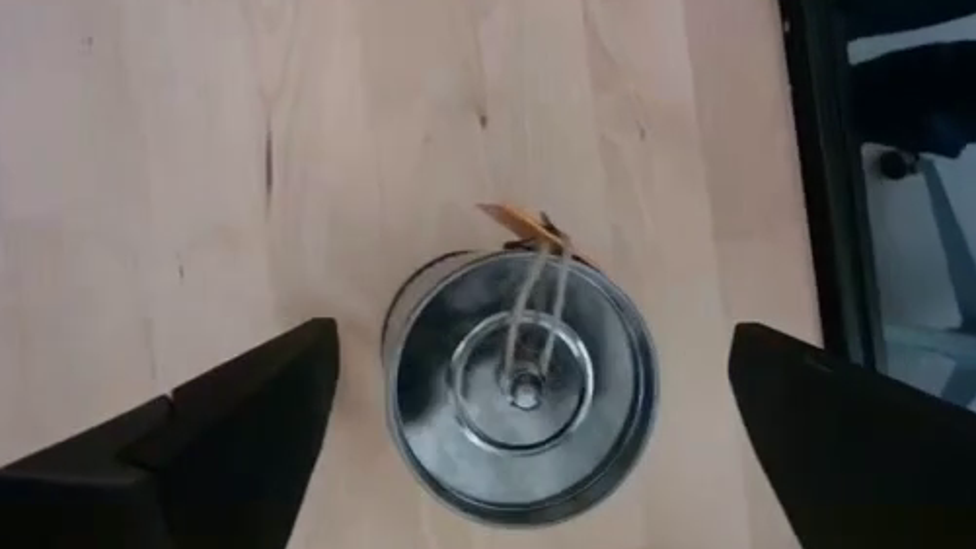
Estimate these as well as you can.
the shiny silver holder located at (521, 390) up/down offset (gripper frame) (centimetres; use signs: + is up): -4.4
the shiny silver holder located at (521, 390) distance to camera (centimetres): 17.4
